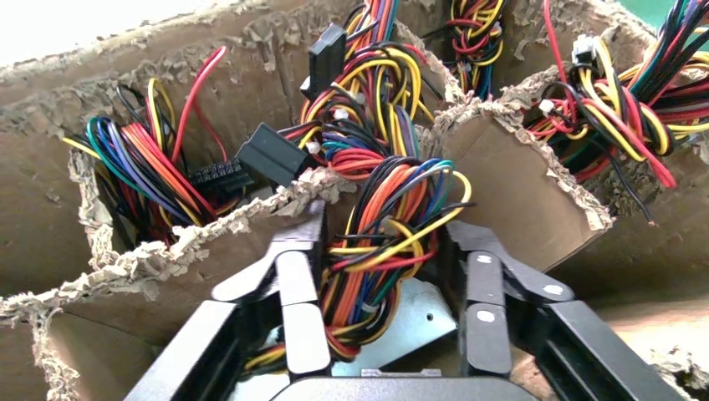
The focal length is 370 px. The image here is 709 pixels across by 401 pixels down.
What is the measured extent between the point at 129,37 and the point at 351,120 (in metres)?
0.112

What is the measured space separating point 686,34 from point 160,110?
8.48 inches

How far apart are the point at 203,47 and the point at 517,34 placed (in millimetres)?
170

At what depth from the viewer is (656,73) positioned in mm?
137

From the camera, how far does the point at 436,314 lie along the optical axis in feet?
0.751

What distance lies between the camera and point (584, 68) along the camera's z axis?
154mm

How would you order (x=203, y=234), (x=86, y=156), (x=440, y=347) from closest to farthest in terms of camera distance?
1. (x=203, y=234)
2. (x=86, y=156)
3. (x=440, y=347)

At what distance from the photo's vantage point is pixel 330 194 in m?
0.143

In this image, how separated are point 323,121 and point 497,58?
0.135m

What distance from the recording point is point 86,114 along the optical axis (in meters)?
0.174

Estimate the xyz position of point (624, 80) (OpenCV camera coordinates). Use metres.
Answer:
(0.112, -0.052, 0.151)

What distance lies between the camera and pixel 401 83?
0.162 metres

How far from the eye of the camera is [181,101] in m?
0.188

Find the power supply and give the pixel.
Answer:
(401, 321)

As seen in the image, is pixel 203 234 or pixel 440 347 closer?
pixel 203 234

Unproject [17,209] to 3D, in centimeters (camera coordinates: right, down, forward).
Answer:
(-17.9, 0.2, 19.0)

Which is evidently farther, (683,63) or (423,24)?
(423,24)

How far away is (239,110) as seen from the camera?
0.211 meters
